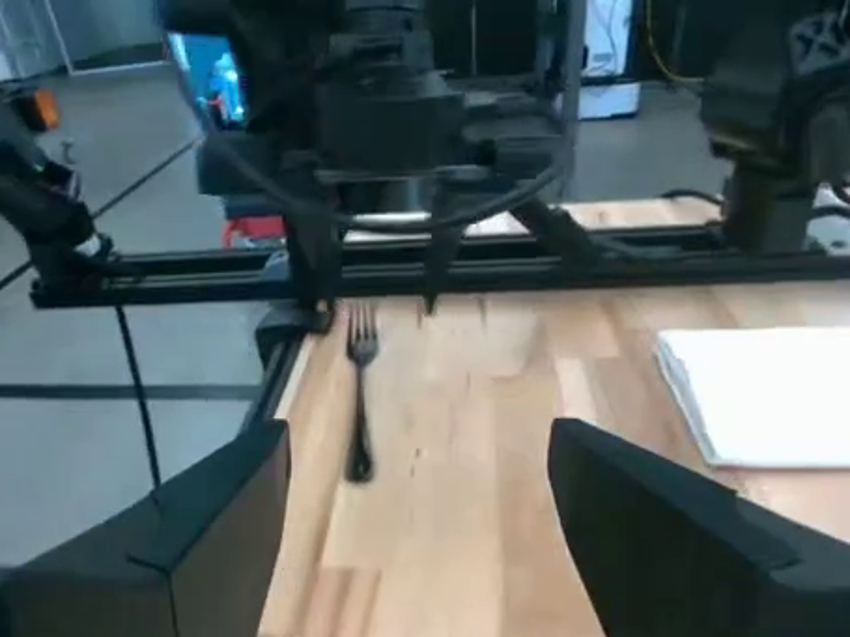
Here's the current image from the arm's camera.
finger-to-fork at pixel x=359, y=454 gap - 25.1 centimeters
